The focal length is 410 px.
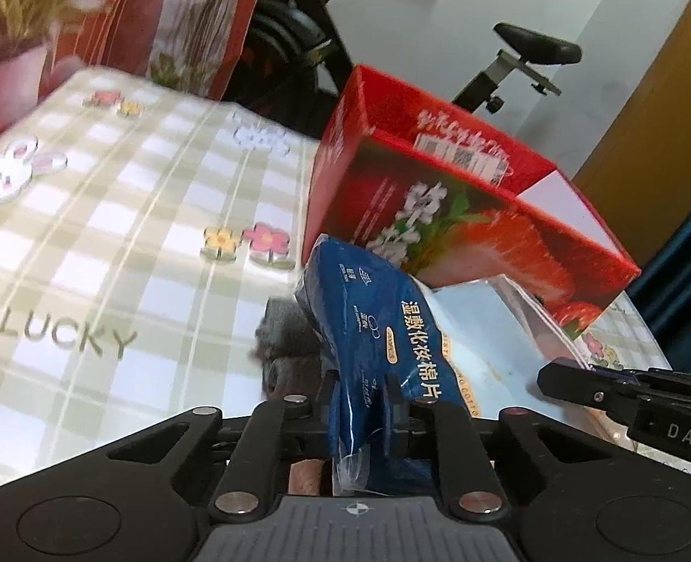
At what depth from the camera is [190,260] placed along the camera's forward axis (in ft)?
0.973

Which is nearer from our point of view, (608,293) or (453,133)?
(608,293)

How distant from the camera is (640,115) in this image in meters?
0.661

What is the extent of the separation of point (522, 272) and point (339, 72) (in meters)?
0.928

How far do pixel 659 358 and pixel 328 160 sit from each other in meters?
0.595

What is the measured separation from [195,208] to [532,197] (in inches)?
16.75

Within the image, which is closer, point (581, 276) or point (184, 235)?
point (184, 235)

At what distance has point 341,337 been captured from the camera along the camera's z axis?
0.163 metres

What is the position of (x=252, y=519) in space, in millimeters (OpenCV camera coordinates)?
(-15, 37, 56)

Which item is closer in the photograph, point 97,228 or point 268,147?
point 97,228

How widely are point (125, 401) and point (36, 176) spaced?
0.229 metres

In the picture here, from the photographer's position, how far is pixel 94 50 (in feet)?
1.472

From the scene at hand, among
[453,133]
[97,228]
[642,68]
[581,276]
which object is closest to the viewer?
[97,228]

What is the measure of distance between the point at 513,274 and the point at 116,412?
318mm

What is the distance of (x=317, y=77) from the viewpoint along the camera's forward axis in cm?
105.9

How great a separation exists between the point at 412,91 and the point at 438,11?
960 mm

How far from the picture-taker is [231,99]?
1.110 metres

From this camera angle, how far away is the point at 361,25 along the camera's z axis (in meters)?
1.180

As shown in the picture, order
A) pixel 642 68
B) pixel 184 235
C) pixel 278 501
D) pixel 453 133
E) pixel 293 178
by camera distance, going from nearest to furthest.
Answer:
pixel 278 501
pixel 184 235
pixel 293 178
pixel 453 133
pixel 642 68

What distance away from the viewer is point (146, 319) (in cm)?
24.5

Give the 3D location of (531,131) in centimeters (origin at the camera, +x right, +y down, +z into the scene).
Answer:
(61.8, -50.0, 121.9)

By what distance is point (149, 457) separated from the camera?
75 millimetres

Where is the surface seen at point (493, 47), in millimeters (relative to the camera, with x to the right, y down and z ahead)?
(489, -781, 1159)
